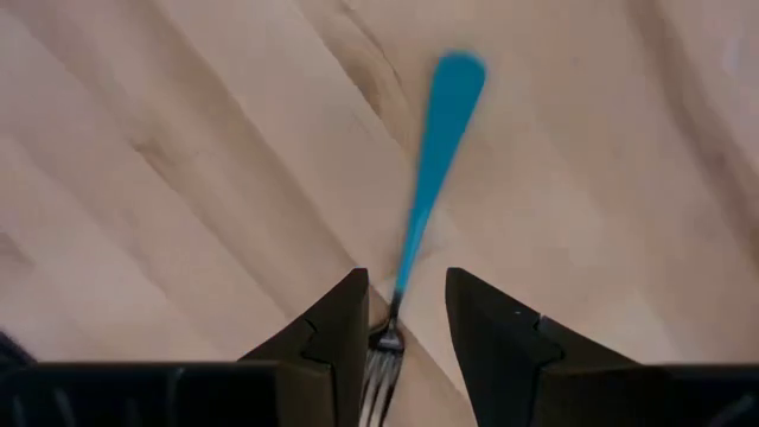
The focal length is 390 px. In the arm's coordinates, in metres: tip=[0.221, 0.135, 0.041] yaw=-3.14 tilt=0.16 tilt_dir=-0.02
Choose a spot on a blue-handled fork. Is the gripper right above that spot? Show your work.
Blue-handled fork: pixel (423, 173)
Spot straight below the gripper: (423, 217)
Offset right in the picture ≈ -0.001 m
Offset up in the picture ≈ 0.018 m
Picture right, in the arm's axes = (cos(yaw), sin(yaw)) = (cos(-3.14), sin(-3.14)) = (-1.000, -0.002)
Picture up, in the arm's axes = (-sin(yaw), cos(yaw)) = (0.002, -1.000)
Move = offset right * picture right + offset up * picture up = -0.001 * (-1.000, -0.002) + 0.018 * (0.002, -1.000) = (0.001, -0.018) m
New position = tip + move = (0.221, 0.135) + (0.001, -0.018) = (0.222, 0.117) m
Distance to move = sqrt(0.001^2 + (-0.018)^2) = 0.018 m
Lined up (within 0.02 m)? 0.018 < 0.02, so yes
